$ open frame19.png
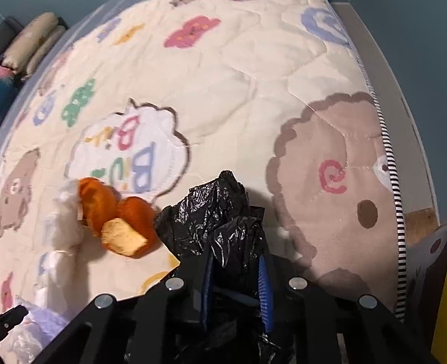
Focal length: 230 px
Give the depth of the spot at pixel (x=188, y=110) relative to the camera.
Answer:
21.3cm.
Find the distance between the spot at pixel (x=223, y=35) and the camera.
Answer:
24.7cm.
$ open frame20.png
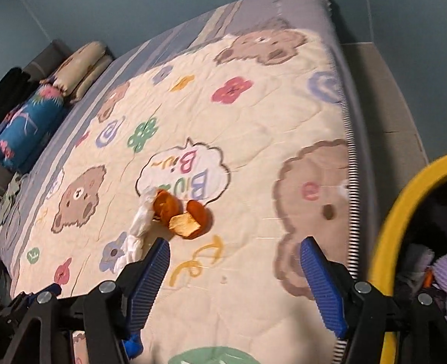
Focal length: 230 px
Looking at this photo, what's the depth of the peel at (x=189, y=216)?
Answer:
31.2cm.
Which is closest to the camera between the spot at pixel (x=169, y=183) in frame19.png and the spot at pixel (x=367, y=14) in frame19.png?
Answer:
The spot at pixel (x=169, y=183) in frame19.png.
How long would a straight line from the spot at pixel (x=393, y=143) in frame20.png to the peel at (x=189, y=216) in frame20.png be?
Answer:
87.5cm.
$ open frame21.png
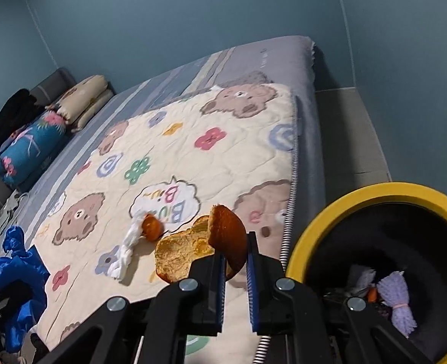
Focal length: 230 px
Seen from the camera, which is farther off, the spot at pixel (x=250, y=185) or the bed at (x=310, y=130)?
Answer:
The bed at (x=310, y=130).
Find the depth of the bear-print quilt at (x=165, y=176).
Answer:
54.5cm.
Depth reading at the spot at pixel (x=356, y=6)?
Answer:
77.2cm.
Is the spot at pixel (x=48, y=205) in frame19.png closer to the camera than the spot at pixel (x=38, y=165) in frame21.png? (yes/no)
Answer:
Yes.
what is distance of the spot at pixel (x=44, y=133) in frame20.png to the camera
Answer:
123.5cm.
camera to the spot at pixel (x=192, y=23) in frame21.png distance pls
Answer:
139.5cm.
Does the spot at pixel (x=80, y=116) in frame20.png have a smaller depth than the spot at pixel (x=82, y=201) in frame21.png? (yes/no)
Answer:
No.
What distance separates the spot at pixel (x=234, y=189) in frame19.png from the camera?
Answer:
13.3cm.
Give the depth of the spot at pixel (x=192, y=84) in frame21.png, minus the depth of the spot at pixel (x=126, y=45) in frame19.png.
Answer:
80.3cm.
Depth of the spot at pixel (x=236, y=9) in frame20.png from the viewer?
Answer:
103.5cm.
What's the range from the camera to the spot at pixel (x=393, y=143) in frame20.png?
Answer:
75.4cm.
